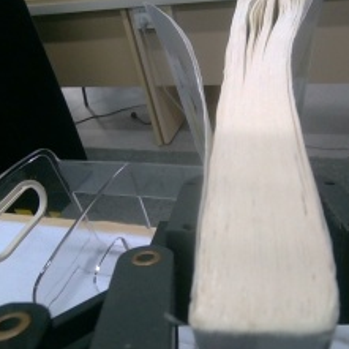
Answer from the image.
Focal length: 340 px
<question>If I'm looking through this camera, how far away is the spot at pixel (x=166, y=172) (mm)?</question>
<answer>314 millimeters</answer>
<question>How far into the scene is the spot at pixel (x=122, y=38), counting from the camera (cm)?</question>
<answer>154.9 centimeters</answer>
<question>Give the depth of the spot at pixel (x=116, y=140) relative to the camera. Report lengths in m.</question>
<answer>1.987 meters</answer>
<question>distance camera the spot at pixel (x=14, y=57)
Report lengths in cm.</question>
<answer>132.7 centimeters</answer>
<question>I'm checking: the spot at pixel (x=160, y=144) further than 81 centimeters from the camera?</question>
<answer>Yes</answer>
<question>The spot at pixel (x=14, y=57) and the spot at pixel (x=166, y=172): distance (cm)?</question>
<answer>122.8 centimeters</answer>
